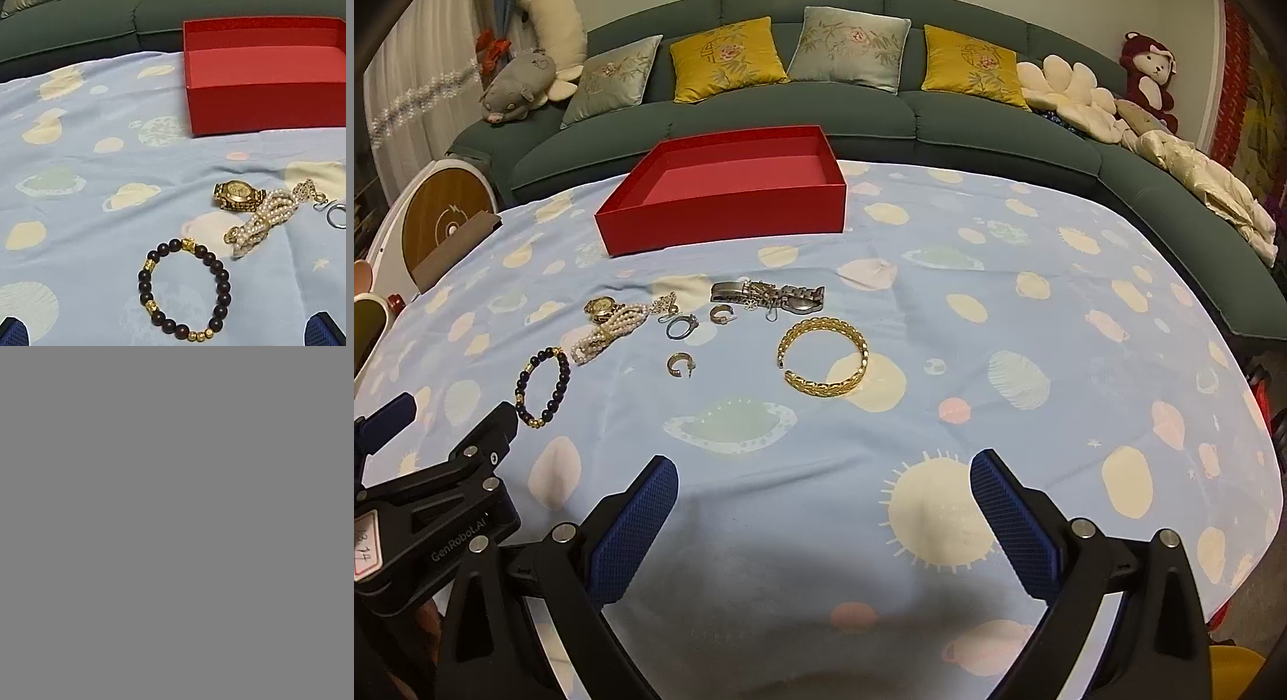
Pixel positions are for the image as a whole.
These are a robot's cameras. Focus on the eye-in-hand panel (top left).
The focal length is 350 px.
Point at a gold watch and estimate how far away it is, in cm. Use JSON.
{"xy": [237, 195], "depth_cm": 23.8}
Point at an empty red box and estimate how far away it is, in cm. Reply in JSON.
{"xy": [302, 102], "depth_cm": 27.6}
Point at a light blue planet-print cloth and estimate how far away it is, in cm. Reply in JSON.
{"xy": [54, 240], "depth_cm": 24.6}
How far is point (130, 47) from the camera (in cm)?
93.5
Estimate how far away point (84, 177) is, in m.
0.30
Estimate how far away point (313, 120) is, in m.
0.29
